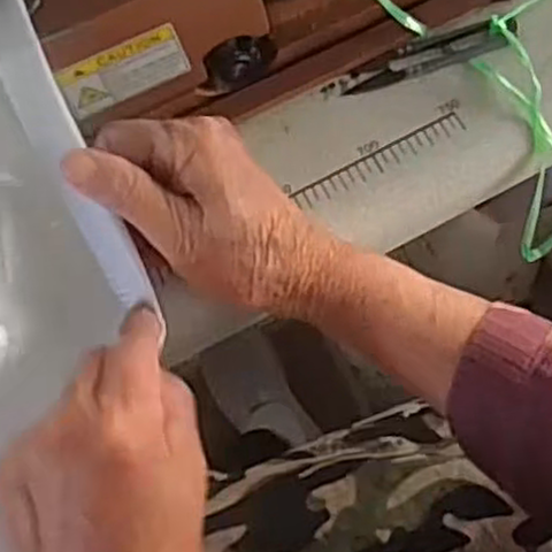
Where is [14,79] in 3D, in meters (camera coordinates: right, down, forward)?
(-0.115, -0.088, 0.373)

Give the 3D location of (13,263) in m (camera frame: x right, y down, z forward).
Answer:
(-0.113, -0.008, 0.382)

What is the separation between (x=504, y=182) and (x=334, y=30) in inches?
5.02

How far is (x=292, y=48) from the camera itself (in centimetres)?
45.1

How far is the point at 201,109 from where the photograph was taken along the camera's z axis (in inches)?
17.77

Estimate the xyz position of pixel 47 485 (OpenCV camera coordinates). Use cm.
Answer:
(-7.8, 7.1, 32.1)

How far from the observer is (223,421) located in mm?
1006

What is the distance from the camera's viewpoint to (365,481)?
0.578m

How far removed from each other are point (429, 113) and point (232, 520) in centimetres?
30.4

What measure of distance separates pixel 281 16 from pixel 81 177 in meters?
0.161

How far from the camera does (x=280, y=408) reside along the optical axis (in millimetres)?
962

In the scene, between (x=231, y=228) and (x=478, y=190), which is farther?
(x=478, y=190)

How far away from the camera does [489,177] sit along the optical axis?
1.415ft

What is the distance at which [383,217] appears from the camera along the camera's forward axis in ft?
1.408

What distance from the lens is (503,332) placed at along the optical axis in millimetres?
361

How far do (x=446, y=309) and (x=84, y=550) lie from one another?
16.7 centimetres

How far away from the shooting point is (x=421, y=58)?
442 mm

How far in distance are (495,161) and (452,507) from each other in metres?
0.252

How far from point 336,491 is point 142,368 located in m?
0.275
